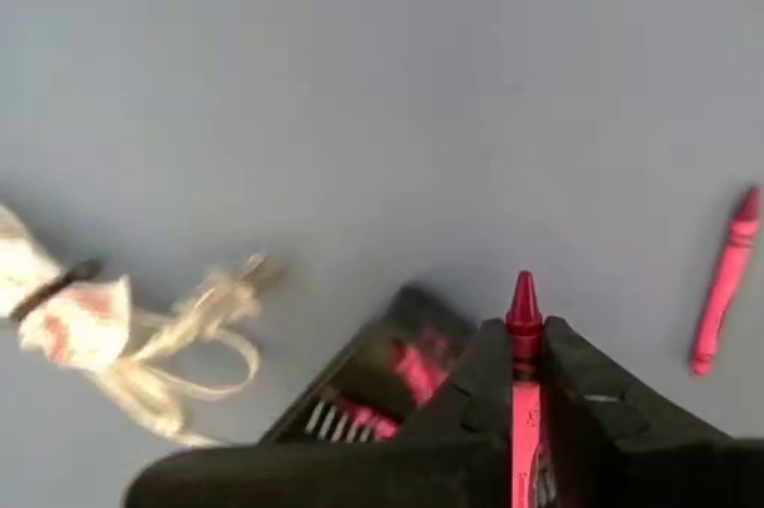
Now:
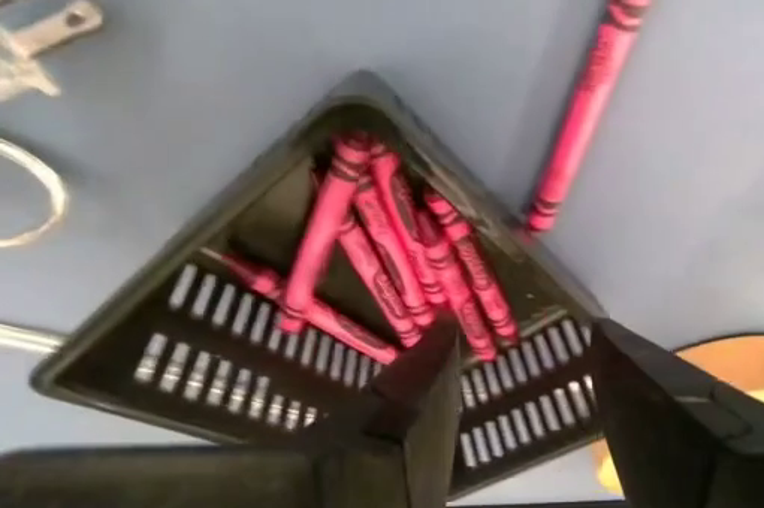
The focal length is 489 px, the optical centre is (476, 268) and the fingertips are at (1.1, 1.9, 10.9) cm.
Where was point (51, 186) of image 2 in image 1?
[250, 357]
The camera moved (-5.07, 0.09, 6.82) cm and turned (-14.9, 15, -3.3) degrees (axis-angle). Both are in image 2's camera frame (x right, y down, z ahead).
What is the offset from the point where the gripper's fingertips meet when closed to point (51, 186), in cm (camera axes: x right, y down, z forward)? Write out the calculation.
In image 1: (250, 357)
Lens distortion: small, but there's too little parallax to triangulate reliably
Depth ~ 13.3 cm
Right of the camera ~ -11.7 cm
Down from the camera ~ -2.3 cm
From the fingertips = (right, down, depth) - fingertips = (-11.7, -2.3, 13.3) - (1.1, 1.9, 10.9) = (-12.8, -4.2, 2.4) cm
Between the fingers? no
